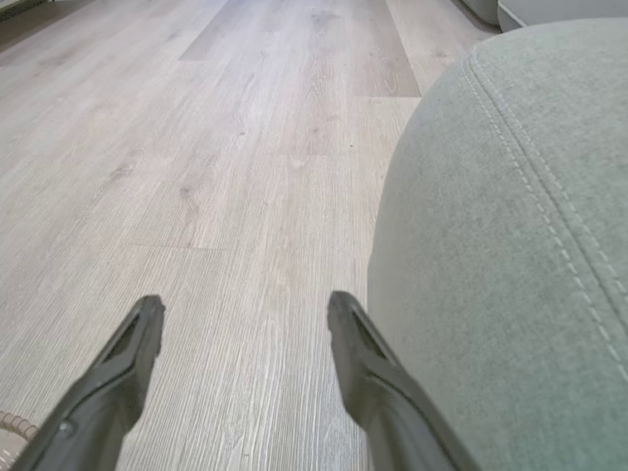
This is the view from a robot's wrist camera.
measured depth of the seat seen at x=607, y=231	14.2 cm.
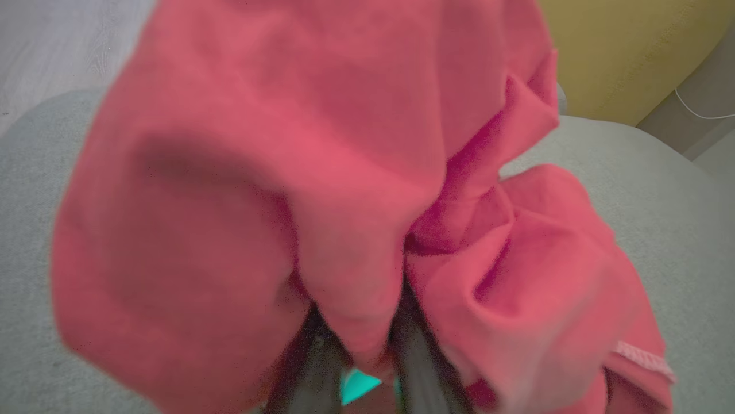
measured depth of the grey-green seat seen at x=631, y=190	34.1 cm.
